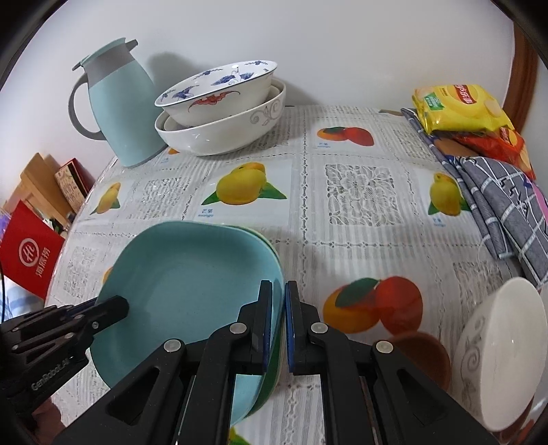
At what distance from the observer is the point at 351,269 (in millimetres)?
167

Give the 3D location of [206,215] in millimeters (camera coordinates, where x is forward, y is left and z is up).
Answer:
(211, 75, 19)

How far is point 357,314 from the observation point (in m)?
0.145

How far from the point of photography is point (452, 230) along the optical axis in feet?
0.566

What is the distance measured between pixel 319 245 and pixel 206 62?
38.3cm

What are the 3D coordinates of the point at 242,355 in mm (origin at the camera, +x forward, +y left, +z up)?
(66, 13, -44)

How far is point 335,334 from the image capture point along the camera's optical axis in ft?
0.238

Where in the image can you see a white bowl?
(503, 346)

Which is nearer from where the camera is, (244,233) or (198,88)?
(244,233)

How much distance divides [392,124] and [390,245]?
0.248 metres

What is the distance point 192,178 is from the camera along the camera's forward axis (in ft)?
0.835

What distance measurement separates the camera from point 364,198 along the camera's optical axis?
8.09 inches

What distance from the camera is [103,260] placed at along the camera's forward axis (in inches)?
7.91

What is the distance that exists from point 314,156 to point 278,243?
0.128 meters

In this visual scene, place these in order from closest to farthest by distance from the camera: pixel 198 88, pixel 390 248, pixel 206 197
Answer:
pixel 390 248
pixel 206 197
pixel 198 88

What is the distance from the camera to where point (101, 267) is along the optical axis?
0.642ft

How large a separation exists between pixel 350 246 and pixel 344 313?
60mm

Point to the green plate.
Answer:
[274, 365]

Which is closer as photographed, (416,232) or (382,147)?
(416,232)

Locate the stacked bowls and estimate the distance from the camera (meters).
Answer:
[223,112], 0.214 meters
